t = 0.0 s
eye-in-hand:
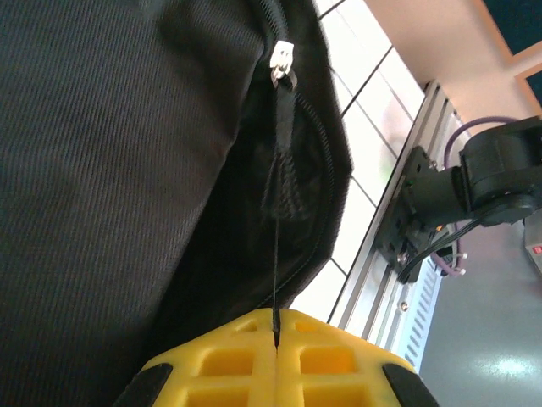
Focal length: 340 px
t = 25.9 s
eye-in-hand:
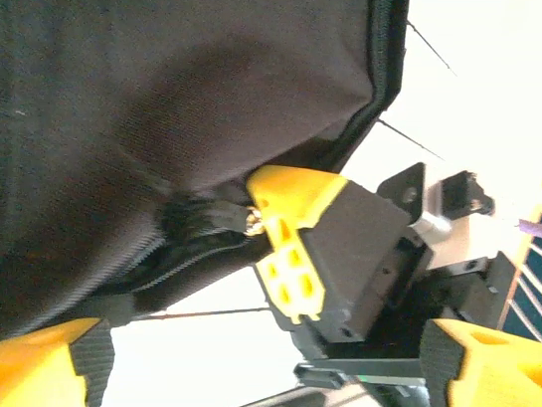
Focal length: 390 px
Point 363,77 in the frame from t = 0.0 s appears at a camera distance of 17.4 inches.
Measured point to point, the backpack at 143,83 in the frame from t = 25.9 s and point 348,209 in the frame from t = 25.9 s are 3.7 inches apart.
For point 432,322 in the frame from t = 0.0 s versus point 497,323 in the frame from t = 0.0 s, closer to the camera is point 432,322 in the frame from t = 0.0 s.
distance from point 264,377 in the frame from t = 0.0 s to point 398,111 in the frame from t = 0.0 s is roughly 19.1 inches
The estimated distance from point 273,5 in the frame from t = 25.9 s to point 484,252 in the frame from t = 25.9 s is 6.2 inches.
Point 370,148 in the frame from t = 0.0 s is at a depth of 15.9 inches.
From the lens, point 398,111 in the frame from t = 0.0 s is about 18.8 inches away.
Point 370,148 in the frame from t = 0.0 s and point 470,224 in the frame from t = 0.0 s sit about 5.4 inches from each other.
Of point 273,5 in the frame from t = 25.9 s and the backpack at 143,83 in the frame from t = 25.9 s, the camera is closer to the backpack at 143,83 in the frame from t = 25.9 s.
